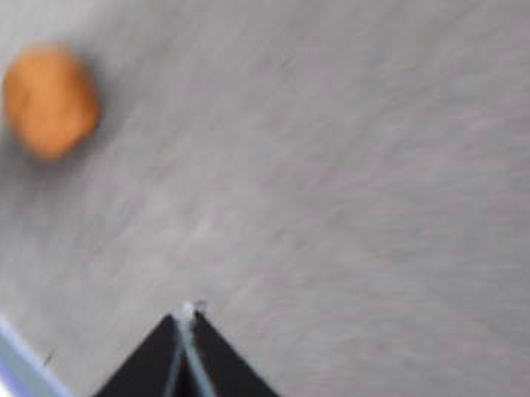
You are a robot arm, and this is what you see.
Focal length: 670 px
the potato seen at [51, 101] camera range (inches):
18.0
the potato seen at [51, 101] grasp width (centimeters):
7.3
